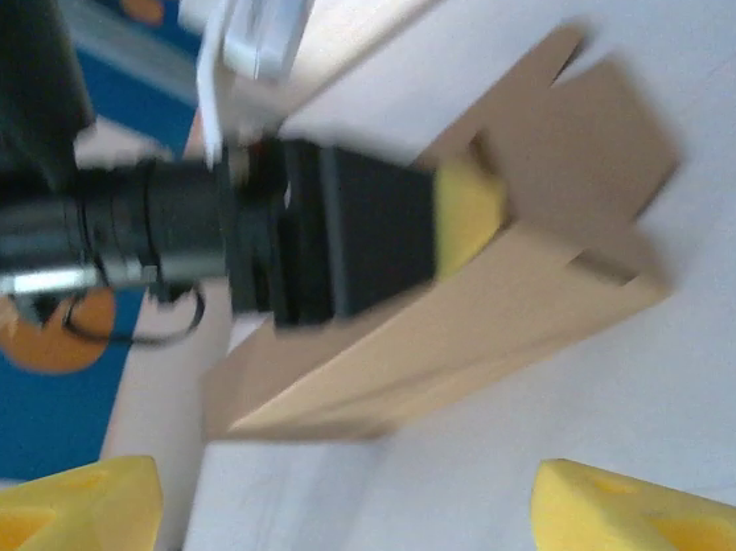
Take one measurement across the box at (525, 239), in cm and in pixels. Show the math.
True size ≈ 33.0 cm
Edge pixels: (312, 439), (654, 119)
Size in pixels = √((654 - 312)² + (439 - 119)²) = 468 px
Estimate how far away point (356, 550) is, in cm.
44.1
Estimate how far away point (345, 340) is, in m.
0.276
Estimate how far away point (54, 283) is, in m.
0.210
